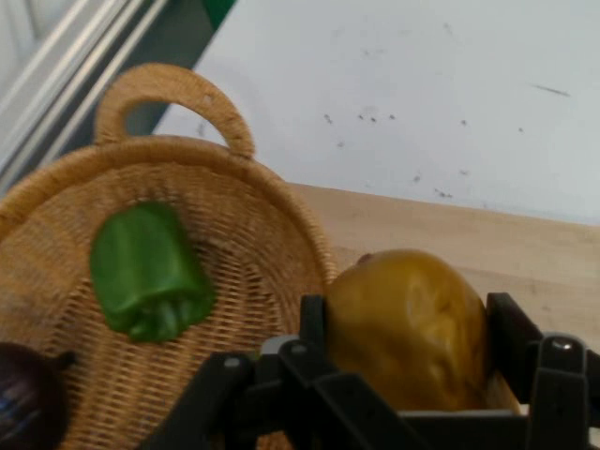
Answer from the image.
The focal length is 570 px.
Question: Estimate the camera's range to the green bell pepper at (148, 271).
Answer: The depth is 34.7 cm.

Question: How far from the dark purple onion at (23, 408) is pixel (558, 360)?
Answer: 30.2 cm

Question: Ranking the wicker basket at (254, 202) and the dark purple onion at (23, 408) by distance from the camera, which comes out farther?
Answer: The farther one is the wicker basket.

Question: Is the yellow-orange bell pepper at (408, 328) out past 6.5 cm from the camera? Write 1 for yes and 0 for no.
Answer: 1

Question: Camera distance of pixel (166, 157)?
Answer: It's about 39.0 cm away.

